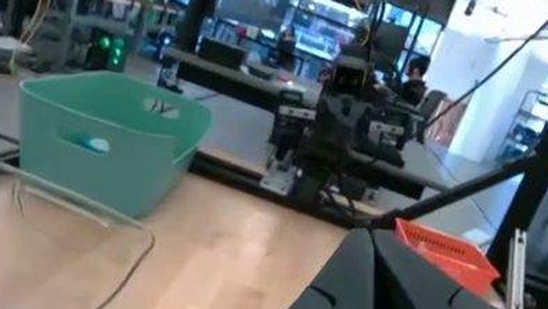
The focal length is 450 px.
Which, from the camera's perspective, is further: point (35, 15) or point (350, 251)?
point (35, 15)

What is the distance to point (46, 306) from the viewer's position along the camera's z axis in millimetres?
389

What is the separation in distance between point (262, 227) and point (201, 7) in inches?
27.02

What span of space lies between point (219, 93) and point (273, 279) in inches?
29.51

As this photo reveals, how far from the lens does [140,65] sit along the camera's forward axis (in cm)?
487.6

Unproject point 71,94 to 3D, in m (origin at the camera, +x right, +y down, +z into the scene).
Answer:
(-0.291, -0.086, 0.689)

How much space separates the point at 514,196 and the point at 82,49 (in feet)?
14.43

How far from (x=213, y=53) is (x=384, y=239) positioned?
1155 millimetres

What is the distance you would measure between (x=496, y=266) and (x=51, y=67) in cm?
435.1

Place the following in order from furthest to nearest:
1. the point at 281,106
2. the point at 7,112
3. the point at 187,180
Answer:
the point at 7,112 → the point at 187,180 → the point at 281,106

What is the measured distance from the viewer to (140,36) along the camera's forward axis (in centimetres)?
480.4

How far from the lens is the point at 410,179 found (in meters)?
1.12

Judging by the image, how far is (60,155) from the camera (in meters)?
0.53

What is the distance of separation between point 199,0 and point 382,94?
68.1cm

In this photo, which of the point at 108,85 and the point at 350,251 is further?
the point at 108,85

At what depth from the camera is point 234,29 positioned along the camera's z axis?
1.26 metres

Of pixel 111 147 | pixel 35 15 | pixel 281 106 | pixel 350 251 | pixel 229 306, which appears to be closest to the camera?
pixel 350 251

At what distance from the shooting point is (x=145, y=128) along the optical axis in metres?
0.79

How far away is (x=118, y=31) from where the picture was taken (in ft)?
15.13

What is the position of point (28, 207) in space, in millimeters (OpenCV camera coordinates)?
(-271, 59, 529)

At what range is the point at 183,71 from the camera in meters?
1.18

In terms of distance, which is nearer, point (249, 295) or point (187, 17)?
point (249, 295)

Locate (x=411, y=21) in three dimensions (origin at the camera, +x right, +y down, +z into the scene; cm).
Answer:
(161.4, -155.2, 511.9)
